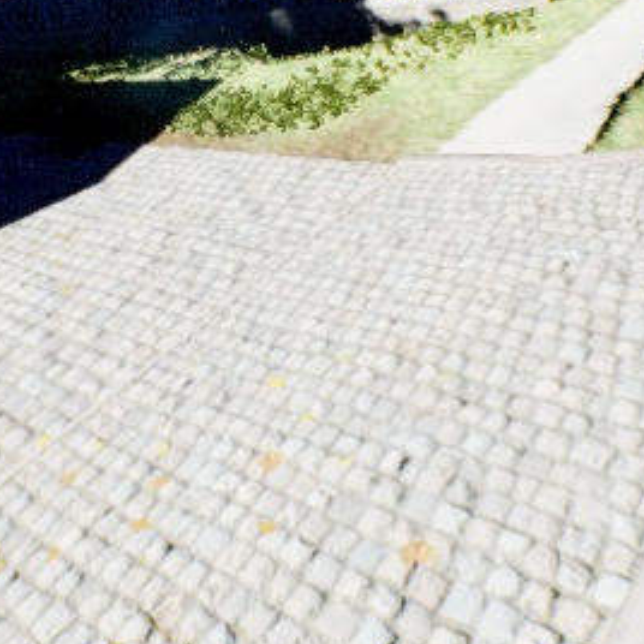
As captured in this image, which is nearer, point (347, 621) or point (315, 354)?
point (347, 621)

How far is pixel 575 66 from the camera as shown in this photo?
8910 mm

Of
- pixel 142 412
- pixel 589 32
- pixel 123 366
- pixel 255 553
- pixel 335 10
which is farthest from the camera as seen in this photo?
pixel 335 10

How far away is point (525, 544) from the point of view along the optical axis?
3.82 metres

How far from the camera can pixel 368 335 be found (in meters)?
5.32

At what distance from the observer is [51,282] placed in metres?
7.06

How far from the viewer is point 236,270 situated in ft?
21.5

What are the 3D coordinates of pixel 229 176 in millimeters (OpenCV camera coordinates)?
(-1046, -1644, 8446)

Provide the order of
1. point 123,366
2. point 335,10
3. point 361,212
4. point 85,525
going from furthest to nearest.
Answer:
point 335,10, point 361,212, point 123,366, point 85,525

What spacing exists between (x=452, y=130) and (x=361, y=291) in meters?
3.01

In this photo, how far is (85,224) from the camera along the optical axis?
811 centimetres

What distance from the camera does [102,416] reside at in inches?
204

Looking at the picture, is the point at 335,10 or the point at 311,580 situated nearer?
the point at 311,580

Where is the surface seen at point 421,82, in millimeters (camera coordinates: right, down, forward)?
(1297, -3150, 9907)

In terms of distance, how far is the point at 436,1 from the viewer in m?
14.4

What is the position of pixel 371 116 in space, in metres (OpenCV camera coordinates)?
(0.59, -2.51, 9.20)

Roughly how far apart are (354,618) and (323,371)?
1740 millimetres

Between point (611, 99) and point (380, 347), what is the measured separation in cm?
435

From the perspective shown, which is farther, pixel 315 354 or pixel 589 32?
pixel 589 32

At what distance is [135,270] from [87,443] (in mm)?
2310

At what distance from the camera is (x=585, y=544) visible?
379cm

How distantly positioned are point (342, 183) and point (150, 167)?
9.55 feet

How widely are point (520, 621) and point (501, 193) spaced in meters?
3.95
